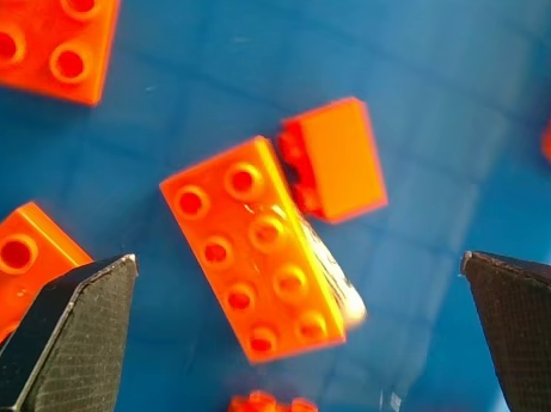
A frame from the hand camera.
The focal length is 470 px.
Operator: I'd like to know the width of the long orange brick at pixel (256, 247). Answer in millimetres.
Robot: Around 33 mm across.
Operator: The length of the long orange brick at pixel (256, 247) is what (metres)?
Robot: 0.061 m, roughly.
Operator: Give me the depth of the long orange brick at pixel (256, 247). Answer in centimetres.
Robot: Estimated at 12.7 cm.
